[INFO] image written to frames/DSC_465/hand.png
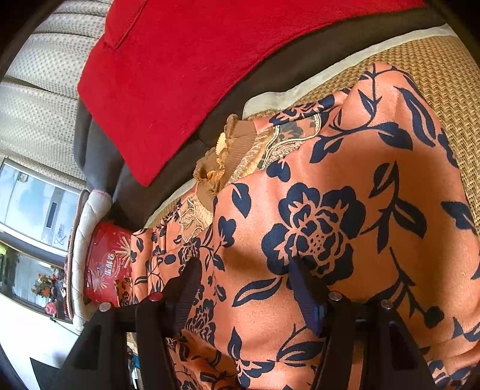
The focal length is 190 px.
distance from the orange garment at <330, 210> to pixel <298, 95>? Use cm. 19.4 centimetres
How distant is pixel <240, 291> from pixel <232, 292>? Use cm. 0.9 centimetres
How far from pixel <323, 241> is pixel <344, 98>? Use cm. 13.9 centimetres
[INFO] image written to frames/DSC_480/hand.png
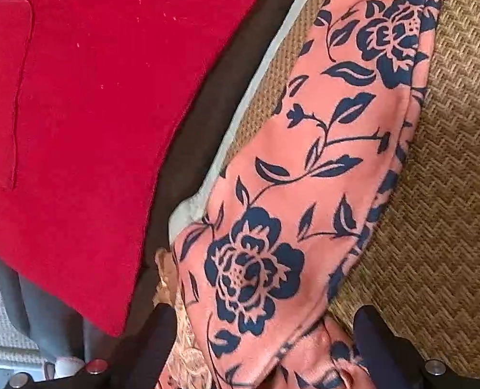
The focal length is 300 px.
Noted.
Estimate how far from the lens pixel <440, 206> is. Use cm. 14.0 centimetres
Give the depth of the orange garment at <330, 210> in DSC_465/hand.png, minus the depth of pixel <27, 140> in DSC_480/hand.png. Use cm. -29.7 centimetres
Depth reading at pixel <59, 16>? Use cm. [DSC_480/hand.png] 31.7 centimetres
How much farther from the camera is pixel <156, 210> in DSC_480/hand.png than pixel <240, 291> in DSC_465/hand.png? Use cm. 33.5 centimetres
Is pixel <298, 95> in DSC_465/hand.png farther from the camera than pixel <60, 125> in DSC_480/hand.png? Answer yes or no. no
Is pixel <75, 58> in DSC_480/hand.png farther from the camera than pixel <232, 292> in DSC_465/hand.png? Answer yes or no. yes
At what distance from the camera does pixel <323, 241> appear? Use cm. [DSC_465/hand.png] 12.3 centimetres
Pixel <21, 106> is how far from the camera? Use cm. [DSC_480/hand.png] 38.9 centimetres
